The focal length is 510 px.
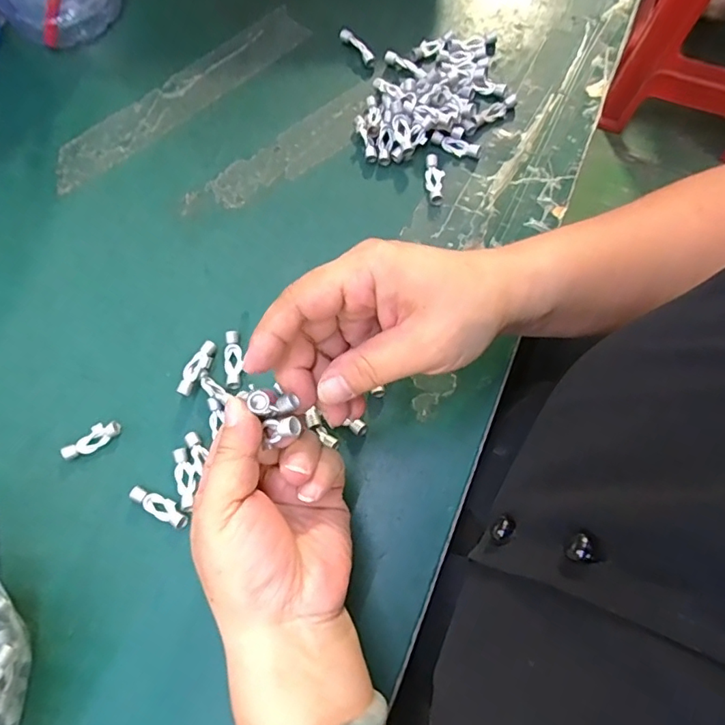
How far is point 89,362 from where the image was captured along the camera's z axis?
34.3 cm

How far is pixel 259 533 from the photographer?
8.47 inches

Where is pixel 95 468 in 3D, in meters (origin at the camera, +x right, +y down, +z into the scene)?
(-0.166, 0.066, 0.318)

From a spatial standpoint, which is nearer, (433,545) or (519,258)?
(519,258)

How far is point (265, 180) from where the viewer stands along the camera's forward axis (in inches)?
14.80

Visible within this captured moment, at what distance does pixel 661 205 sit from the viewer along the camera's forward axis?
278 millimetres

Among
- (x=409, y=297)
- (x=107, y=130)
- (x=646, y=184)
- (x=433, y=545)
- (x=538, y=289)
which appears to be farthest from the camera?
(x=646, y=184)

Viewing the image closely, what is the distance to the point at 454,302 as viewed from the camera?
0.225 meters

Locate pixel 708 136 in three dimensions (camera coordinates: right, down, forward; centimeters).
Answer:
(78.2, -51.0, 116.2)

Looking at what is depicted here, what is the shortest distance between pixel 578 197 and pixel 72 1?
109.0 cm

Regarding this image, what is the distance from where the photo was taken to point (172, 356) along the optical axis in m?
0.341

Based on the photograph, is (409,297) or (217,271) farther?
(217,271)

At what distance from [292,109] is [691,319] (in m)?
0.318

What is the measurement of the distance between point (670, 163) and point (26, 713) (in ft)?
4.820

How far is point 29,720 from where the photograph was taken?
0.919 feet

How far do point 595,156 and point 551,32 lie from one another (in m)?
0.959

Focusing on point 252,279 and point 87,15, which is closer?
point 252,279

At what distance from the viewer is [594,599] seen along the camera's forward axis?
0.508 feet

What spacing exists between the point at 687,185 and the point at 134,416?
358 millimetres

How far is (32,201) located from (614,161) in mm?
1245

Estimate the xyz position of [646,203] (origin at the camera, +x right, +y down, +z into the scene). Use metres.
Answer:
(0.157, -0.088, 0.284)

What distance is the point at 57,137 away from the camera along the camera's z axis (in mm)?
402

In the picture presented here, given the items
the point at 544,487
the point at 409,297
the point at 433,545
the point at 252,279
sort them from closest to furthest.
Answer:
the point at 544,487 < the point at 409,297 < the point at 433,545 < the point at 252,279
